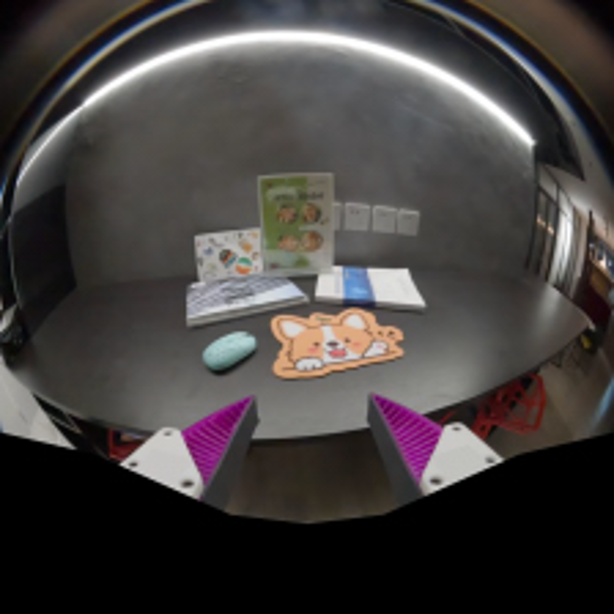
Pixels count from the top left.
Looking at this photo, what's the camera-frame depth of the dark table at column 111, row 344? Estimated at 41.3 cm.
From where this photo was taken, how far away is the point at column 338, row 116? Somewhere near 57.8 cm.
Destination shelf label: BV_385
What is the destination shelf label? BV_385
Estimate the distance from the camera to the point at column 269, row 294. The depth is 62.2 cm.
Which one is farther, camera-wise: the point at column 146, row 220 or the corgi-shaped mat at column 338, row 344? The point at column 146, row 220, by depth.
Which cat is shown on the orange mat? The mat shows a corgi dog, not a cat.
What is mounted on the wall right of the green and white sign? White wall sockets or switches
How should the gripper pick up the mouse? Gently, by its two sides
